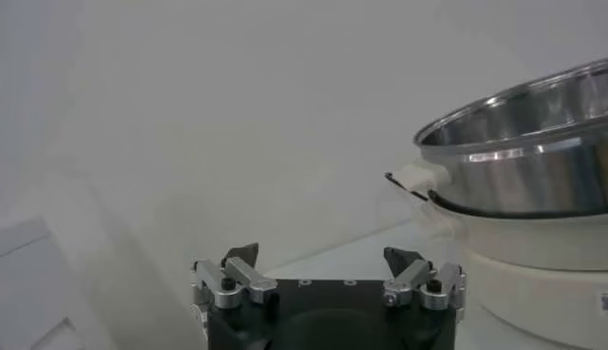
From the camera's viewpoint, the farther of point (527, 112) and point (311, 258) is point (311, 258).
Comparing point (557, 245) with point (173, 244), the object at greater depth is point (173, 244).
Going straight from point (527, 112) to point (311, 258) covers 18.9 inches.
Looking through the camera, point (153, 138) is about 25.7 inches away.
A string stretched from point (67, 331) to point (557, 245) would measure 28.1 inches.
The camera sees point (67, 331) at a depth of 21.3 inches.
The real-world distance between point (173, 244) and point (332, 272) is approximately 14.2 inches.
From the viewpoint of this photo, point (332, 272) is 24.2 inches away.
